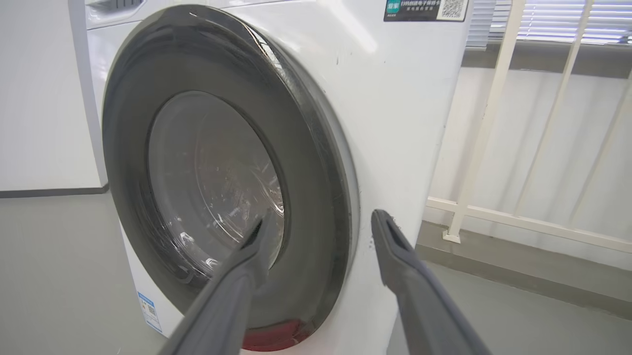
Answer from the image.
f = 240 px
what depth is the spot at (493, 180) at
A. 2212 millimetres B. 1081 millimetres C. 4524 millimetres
B
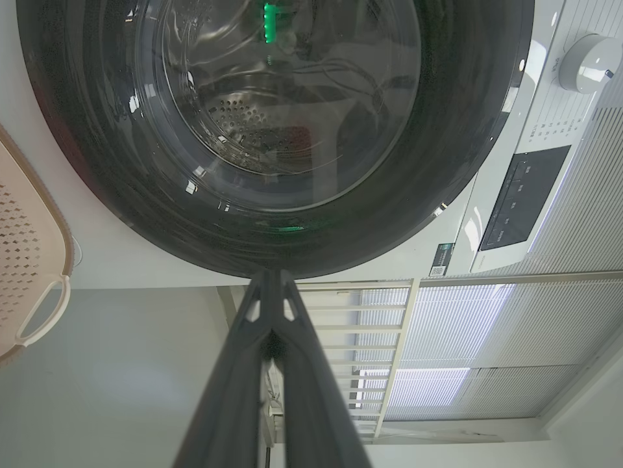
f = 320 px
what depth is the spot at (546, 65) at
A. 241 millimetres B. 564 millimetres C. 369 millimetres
C
